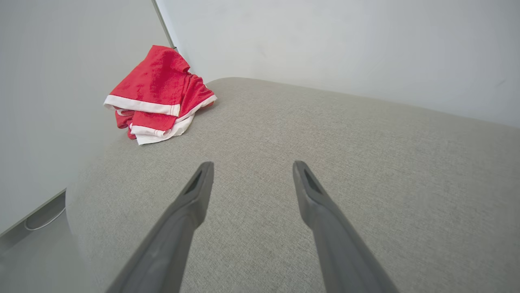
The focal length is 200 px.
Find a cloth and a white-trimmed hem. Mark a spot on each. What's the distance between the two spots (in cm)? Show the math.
Cloth: at (156, 100), depth ≈ 38.4 cm
White-trimmed hem: at (128, 104), depth ≈ 37.7 cm
Difference in the image plane ≈ 5.1 cm
Depth difference = 38.4 - 37.7 = 0.7 cm
Straight-line distance = √(difference in the image plane² + depth difference²) = √(5.1² + 0.7²) = 5.1 cm
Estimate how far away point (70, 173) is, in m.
0.758
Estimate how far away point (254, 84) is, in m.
0.483
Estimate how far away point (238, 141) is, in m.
0.305
